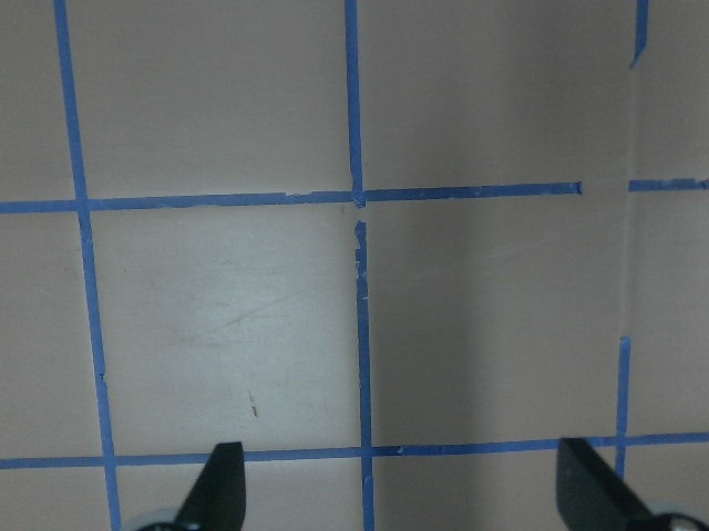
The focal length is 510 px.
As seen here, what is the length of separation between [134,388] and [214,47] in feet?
1.017

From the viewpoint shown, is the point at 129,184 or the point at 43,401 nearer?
the point at 129,184

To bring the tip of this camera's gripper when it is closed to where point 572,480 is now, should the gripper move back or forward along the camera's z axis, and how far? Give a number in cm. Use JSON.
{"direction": "back", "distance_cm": 2.7}

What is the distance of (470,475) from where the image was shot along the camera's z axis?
489 millimetres

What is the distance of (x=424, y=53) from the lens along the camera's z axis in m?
0.430

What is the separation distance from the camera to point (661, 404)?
481 mm

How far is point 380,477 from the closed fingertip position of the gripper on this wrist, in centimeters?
35.7

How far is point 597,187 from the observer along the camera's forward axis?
1.470 ft

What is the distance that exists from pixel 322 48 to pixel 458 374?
310 mm

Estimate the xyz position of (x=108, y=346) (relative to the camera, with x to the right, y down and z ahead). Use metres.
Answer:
(-0.225, 0.072, 0.464)

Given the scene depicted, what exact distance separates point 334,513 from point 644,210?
39.9 cm

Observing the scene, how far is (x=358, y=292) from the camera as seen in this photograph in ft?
1.509

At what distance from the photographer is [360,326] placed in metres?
0.465

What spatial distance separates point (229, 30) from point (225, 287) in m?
0.217

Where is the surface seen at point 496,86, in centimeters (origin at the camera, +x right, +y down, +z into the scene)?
(11.8, -15.3, 43.4)

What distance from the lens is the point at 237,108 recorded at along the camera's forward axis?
1.424 ft

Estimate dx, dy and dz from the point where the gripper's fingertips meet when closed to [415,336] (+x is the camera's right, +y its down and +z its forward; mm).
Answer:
(41, 6, 307)

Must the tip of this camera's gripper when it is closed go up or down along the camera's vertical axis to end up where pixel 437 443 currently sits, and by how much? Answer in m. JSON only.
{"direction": "down", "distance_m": 0.108}

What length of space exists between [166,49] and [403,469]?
429mm

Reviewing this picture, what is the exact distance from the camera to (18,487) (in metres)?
0.483

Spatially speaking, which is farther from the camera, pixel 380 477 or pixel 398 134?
pixel 380 477

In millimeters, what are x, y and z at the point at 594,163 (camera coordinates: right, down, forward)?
(205, -91, 445)

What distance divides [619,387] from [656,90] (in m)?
0.267

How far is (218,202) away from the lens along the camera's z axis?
44.6 cm

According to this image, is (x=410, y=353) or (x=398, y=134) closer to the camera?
(x=398, y=134)
